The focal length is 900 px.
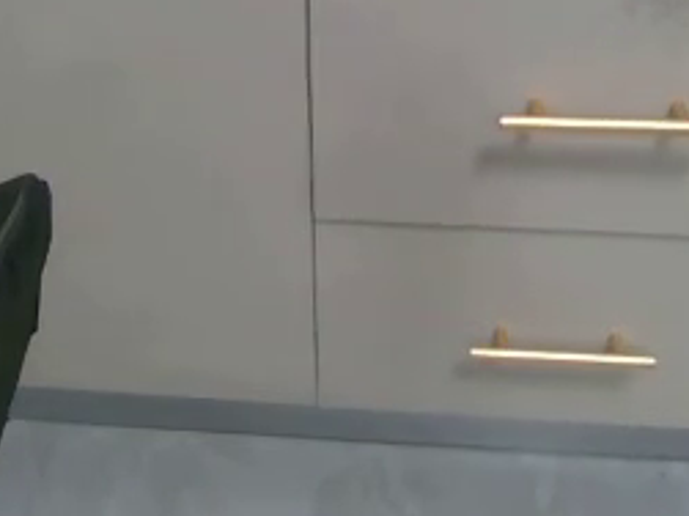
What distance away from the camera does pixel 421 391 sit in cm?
78.6

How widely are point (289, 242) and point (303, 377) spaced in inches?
5.87

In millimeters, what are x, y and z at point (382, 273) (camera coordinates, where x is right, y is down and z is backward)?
(30, 12, -706)

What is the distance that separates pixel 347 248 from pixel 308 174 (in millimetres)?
72

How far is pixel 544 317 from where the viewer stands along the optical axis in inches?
28.44

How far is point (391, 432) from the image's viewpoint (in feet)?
2.93

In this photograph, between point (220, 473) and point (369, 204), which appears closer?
point (369, 204)

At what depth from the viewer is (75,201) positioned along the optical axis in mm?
686

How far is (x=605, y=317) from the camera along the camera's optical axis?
718 mm

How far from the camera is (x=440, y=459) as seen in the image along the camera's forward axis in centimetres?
88.9

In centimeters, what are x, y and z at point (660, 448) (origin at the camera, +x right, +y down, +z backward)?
(30.7, 18.6, -88.5)

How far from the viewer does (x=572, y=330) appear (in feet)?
2.39

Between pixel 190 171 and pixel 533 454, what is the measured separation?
18.12 inches

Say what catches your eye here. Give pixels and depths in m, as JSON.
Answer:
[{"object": "drawers", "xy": [662, 59], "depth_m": 0.580}]

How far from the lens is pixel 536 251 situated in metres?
0.68

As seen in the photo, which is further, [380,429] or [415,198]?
[380,429]

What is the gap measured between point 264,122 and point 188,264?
151 millimetres
